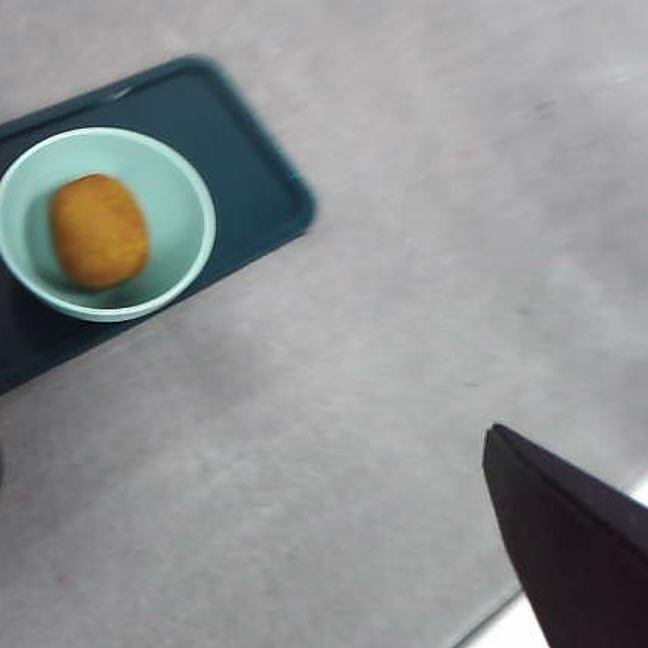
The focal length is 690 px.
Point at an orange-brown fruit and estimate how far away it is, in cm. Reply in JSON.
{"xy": [98, 232], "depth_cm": 39.9}
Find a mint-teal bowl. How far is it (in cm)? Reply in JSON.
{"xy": [173, 212], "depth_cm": 43.5}
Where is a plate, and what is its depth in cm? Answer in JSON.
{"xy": [235, 158], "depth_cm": 49.7}
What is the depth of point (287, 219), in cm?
48.5
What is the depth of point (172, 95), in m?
0.51
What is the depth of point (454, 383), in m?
0.46
